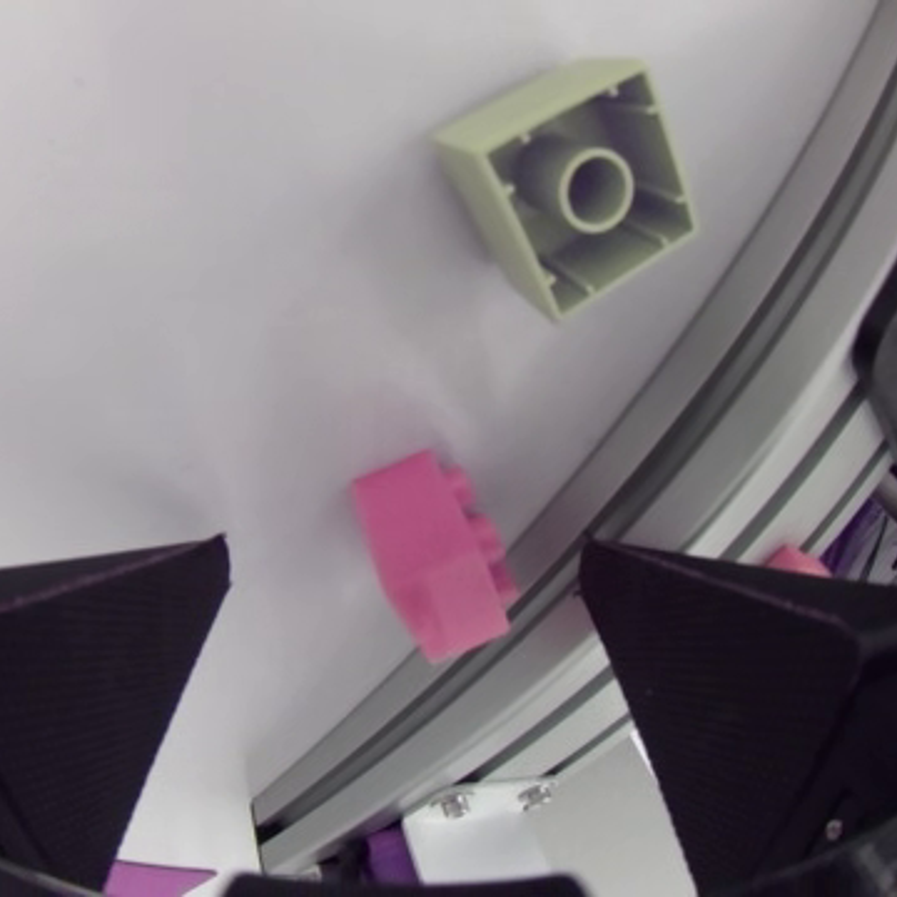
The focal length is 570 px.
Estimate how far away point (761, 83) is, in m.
0.092
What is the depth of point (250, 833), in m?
0.237
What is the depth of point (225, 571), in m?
0.112
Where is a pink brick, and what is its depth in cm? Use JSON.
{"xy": [432, 554], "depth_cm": 9.9}
